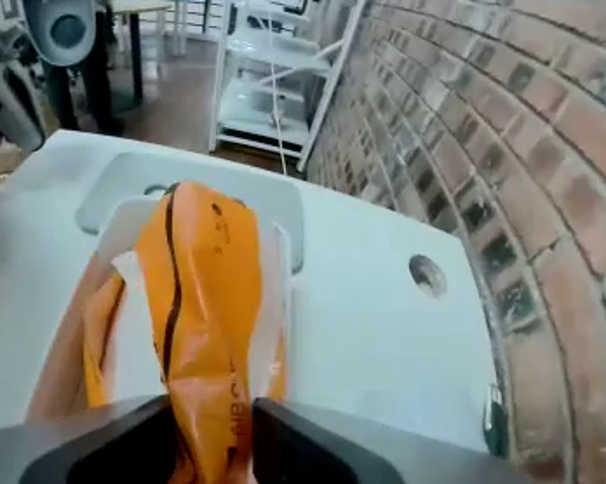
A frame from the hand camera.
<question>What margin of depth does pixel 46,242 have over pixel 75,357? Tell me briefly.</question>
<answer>6.3 cm, approximately.</answer>
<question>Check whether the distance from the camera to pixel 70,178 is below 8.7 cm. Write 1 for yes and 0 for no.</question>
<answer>0</answer>
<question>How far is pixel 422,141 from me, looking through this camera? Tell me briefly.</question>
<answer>53.3 cm.</answer>
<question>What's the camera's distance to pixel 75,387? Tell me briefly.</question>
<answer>10.2 cm.</answer>
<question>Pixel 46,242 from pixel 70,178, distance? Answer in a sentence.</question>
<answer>They're about 9.3 cm apart.</answer>
